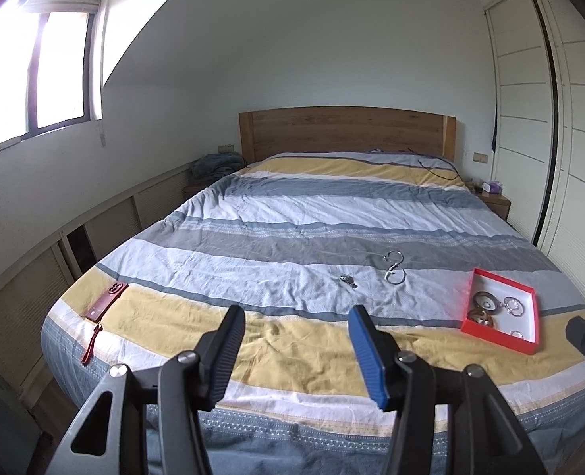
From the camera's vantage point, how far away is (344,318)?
1.537 feet

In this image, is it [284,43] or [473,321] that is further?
[284,43]

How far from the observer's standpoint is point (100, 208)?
114.7 centimetres

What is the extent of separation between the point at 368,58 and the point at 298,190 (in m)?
1.40

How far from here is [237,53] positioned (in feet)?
5.59

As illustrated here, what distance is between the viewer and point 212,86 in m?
1.88

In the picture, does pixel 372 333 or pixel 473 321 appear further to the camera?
pixel 473 321

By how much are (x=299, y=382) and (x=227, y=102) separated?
223.4 cm

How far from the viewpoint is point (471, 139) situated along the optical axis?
1615 mm

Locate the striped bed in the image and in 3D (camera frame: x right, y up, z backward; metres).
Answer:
[301, 225], at (0.031, 0.043, -0.878)

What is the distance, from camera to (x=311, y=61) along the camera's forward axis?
5.421 ft

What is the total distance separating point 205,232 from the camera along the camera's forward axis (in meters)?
0.86

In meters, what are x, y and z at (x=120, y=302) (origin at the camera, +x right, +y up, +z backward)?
(-0.448, -0.166, -0.504)

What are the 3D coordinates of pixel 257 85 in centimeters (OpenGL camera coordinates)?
(-31.2, 132.6, -182.2)

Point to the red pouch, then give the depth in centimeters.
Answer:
(106, 300), 51.6 centimeters

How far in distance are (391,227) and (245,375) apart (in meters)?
0.70

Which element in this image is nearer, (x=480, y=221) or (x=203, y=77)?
(x=480, y=221)

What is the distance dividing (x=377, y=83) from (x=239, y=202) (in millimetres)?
1529

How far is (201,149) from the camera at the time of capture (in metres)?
2.16
